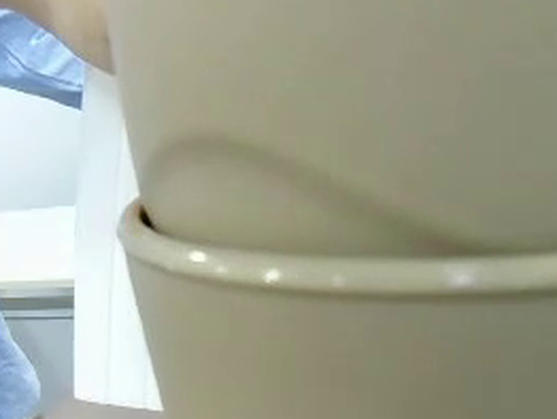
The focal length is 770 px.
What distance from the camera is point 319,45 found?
0.185ft

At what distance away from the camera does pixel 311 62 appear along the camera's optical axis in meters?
0.057

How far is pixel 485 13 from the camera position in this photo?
0.052 m

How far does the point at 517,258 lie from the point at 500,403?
0.040ft

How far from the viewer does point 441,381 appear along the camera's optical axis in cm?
5.8

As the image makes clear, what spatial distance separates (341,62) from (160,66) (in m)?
0.017

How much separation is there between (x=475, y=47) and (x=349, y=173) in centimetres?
1.3

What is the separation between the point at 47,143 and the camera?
2321 millimetres

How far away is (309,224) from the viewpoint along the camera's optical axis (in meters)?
0.061

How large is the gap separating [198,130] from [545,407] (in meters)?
0.037

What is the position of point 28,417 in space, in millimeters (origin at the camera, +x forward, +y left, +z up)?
(634, 222, -174)

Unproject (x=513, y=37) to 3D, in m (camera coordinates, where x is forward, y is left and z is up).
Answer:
(0.052, -0.016, 0.013)

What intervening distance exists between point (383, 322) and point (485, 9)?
24mm

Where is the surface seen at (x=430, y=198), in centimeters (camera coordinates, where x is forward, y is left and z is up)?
(5.7, -1.1, 0.1)

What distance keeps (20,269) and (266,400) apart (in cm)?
126.0

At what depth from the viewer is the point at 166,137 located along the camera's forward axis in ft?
0.222

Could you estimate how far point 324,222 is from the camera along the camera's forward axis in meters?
0.061

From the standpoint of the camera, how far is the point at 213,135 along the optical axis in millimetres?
64
